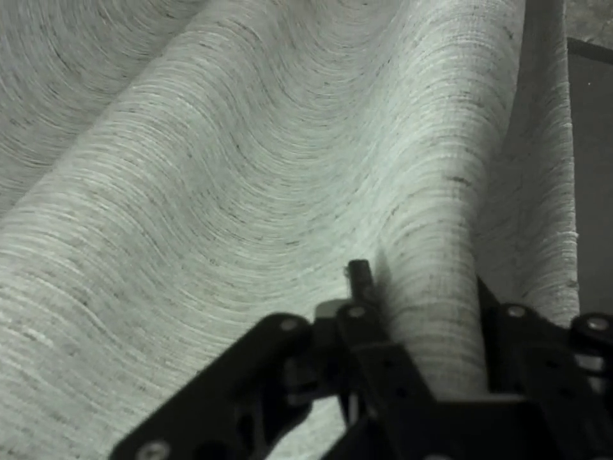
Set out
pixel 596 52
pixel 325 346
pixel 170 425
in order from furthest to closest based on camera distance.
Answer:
pixel 596 52, pixel 325 346, pixel 170 425

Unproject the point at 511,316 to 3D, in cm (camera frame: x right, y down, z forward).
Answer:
(5.5, 2.3, 12.3)

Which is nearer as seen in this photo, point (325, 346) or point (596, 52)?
point (325, 346)

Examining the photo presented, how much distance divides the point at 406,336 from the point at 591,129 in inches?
62.30

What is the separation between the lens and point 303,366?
0.117 metres

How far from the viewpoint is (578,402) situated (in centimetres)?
8.4

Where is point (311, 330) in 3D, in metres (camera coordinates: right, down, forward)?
(0.001, 0.027, 0.124)

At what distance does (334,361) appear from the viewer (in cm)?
12.0

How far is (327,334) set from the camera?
0.125 meters

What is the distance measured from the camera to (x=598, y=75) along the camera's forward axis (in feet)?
4.240

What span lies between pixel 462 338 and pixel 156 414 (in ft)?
0.271

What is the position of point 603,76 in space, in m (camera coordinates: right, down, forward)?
(0.832, -0.428, 1.291)

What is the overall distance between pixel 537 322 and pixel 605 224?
185.4cm

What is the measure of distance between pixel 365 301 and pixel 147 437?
2.75 inches

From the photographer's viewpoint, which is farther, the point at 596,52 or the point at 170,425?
the point at 596,52

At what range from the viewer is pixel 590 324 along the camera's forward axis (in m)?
0.117

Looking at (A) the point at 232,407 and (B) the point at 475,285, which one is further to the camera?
(B) the point at 475,285

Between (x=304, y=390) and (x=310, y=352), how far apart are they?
0.034ft

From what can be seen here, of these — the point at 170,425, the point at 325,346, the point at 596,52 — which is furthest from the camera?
the point at 596,52

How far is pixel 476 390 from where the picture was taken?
0.399 feet

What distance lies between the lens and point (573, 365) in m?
0.095

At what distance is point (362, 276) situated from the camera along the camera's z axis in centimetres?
15.2
